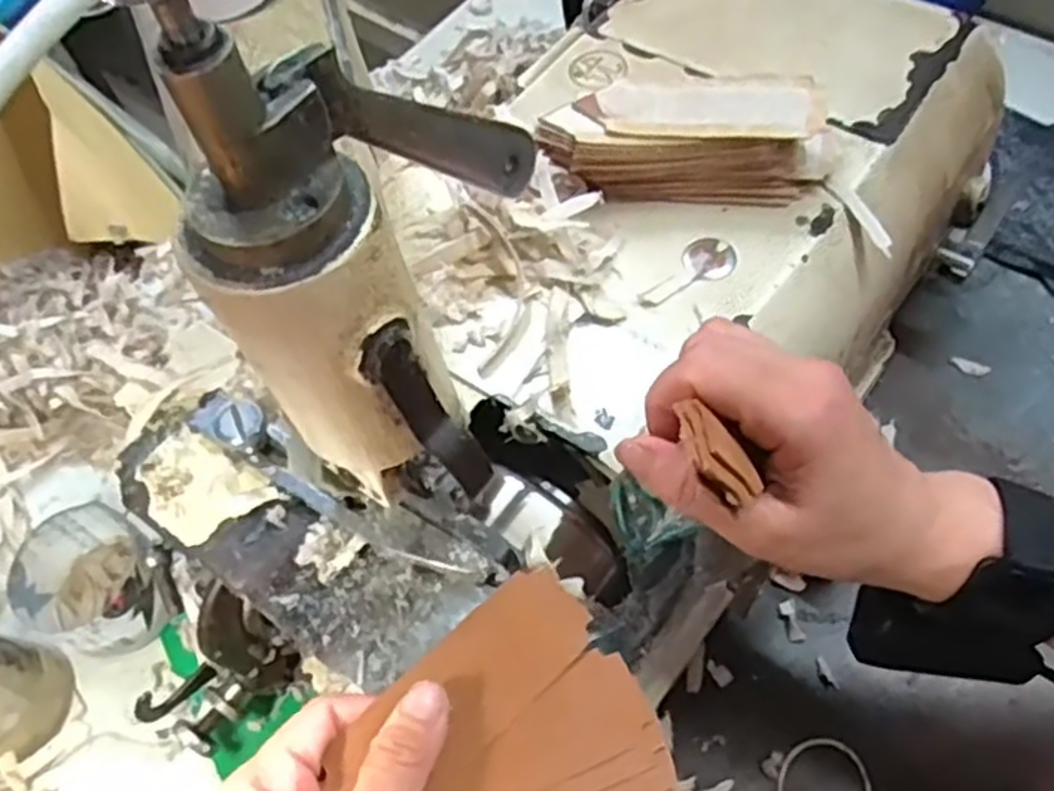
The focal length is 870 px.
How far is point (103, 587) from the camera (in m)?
0.447
